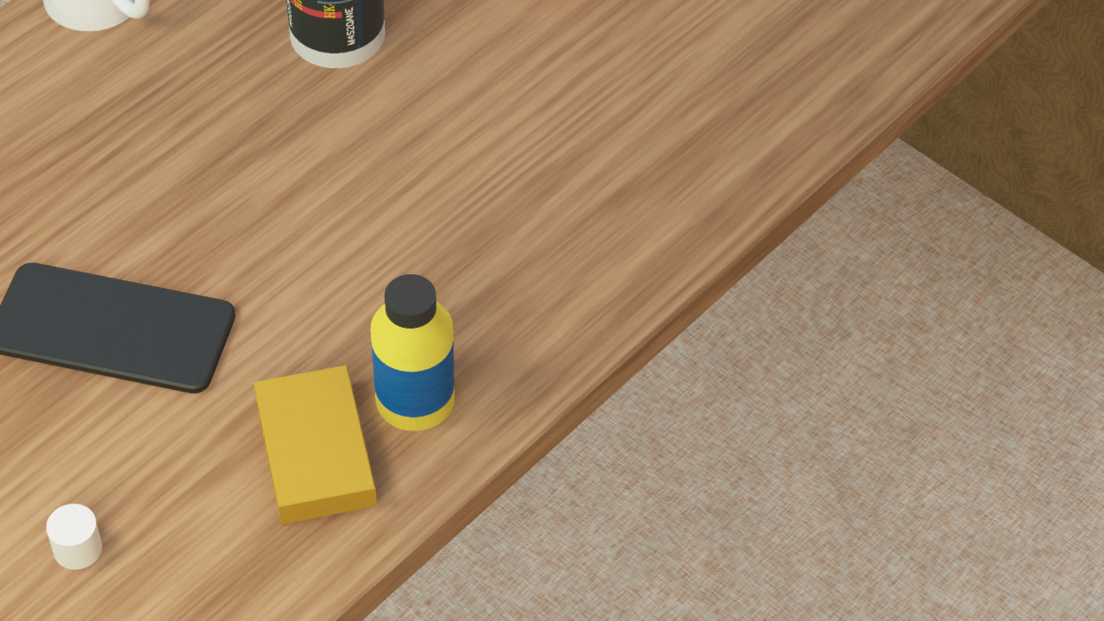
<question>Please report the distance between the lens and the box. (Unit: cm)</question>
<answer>138cm</answer>
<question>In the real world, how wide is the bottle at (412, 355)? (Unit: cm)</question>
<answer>5cm</answer>
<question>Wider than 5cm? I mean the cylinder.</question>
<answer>no</answer>
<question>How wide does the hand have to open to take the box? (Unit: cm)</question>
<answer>6cm</answer>
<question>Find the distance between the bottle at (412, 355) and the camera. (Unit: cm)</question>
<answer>136cm</answer>
